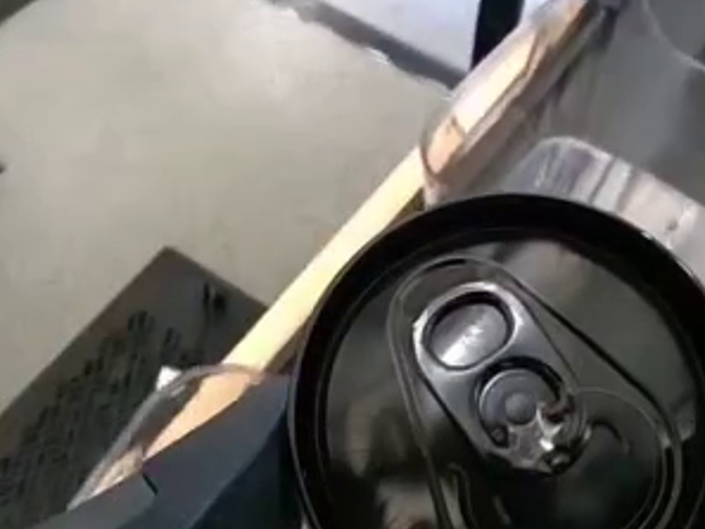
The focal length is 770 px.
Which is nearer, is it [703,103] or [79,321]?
[703,103]

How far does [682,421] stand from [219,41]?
68.77 inches

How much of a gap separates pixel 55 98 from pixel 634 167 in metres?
1.437

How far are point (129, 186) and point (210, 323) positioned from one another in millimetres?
881

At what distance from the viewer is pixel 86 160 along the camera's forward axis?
5.101ft

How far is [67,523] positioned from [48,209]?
5.007ft

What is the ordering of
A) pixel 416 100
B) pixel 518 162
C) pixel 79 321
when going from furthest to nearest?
pixel 416 100 > pixel 79 321 > pixel 518 162

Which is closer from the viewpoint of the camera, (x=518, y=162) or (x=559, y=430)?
(x=559, y=430)

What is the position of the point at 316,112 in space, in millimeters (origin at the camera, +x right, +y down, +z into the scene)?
(-69, -314, 1618)

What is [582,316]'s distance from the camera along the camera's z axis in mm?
99

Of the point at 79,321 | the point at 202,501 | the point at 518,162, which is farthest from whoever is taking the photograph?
the point at 79,321

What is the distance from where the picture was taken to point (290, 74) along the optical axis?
167.7 centimetres

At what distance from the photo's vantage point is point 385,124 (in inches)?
62.88

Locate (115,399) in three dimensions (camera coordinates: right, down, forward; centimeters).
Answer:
(-20.1, 11.6, 68.0)

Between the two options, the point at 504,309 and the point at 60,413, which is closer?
the point at 504,309

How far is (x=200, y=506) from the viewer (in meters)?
0.070

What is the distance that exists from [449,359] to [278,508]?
2.8 cm

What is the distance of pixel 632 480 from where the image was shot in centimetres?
9.0

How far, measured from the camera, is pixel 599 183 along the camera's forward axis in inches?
17.88

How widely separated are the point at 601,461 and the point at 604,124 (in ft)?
1.396

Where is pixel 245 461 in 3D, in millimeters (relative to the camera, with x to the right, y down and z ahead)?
(-11, 20, 80)

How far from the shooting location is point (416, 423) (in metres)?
0.097

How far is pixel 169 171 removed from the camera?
1.534 metres
